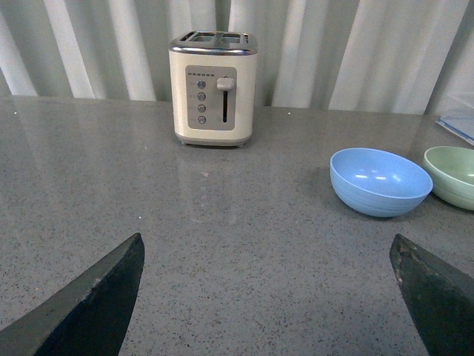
Operator check: the blue bowl seen at (379,183) left or right of TCP?
Right
Camera-to-blue bowl seen at (379,183) range? No need to be exact.
~450 mm
